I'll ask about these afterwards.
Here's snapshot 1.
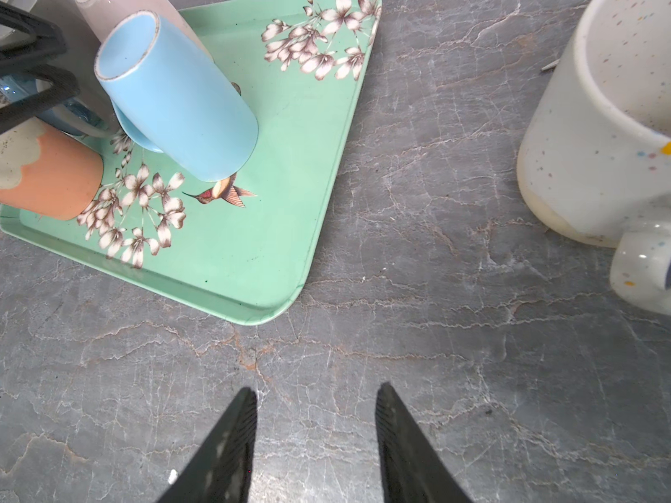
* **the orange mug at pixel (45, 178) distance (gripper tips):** 0.350 m.
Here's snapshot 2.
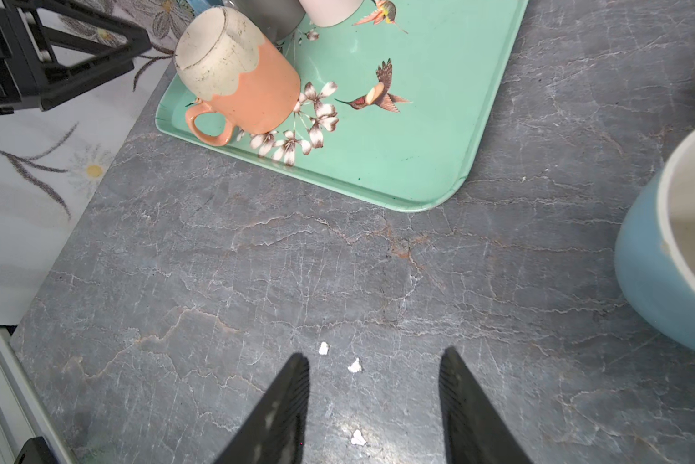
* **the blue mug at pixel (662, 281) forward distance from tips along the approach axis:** 0.021 m.
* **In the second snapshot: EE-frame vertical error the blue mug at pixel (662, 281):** Up by 0.013 m.
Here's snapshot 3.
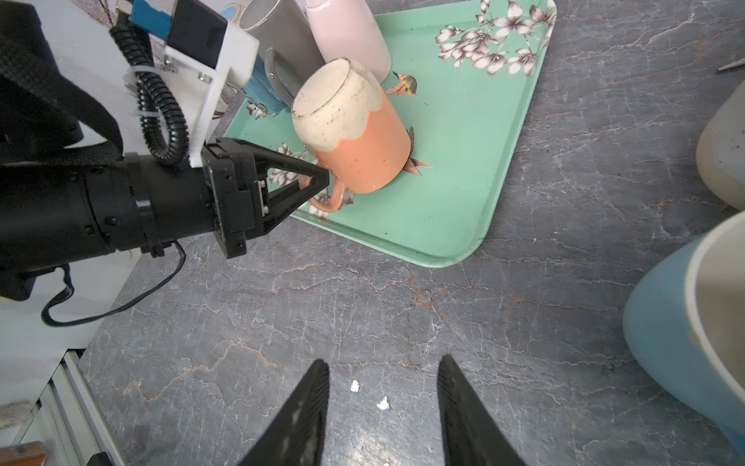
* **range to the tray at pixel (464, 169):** 0.260 m.
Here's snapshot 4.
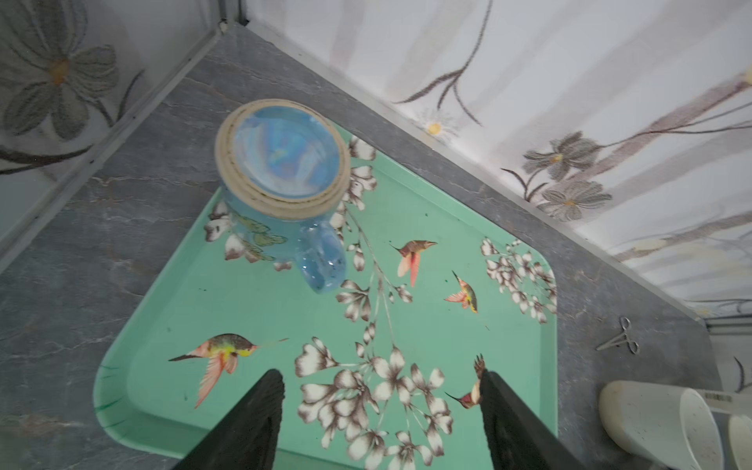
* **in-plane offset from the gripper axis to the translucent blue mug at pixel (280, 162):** Left by 0.063 m / up by 0.051 m.
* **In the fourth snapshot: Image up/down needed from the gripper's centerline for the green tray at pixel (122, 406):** Down.
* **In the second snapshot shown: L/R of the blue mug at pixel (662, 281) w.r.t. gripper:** Right.
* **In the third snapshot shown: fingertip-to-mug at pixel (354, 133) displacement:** Left by 0.020 m / up by 0.051 m / forward by 0.172 m.
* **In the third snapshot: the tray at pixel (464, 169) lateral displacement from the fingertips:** Right by 0.085 m.
